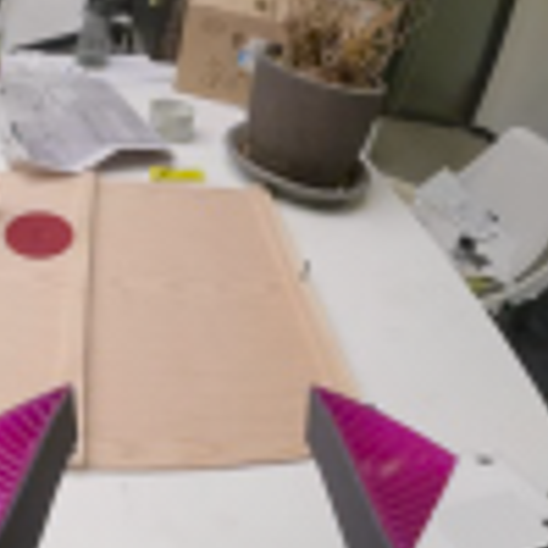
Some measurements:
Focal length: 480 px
- sensor-to-pot at (312, 119) distance: 0.722 m
- depth to the red disc at (41, 235): 0.560 m
- distance camera to the boards at (119, 318): 0.505 m
- point (500, 395) depth from viewpoint: 0.578 m
- depth at the papers at (96, 124): 0.793 m
- point (368, 47) vs point (179, 340) nearer: point (179, 340)
- the red disc at (41, 235) → the boards at (119, 318) length: 0.166 m
- point (179, 102) z distance from camera: 0.864 m
